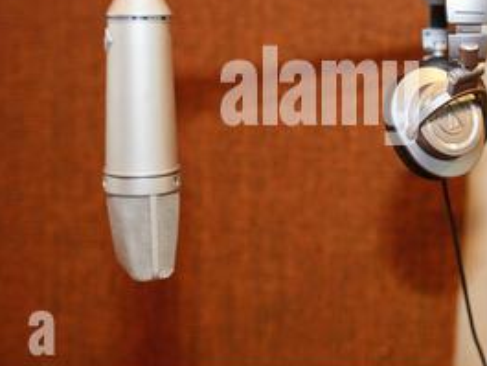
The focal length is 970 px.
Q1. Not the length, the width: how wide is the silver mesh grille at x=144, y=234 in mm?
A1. Approx. 60 mm.

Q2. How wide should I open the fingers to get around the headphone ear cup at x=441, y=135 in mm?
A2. Approx. 84 mm.

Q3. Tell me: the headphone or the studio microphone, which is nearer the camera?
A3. The studio microphone.

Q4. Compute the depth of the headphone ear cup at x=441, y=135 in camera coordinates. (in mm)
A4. Approx. 787 mm.

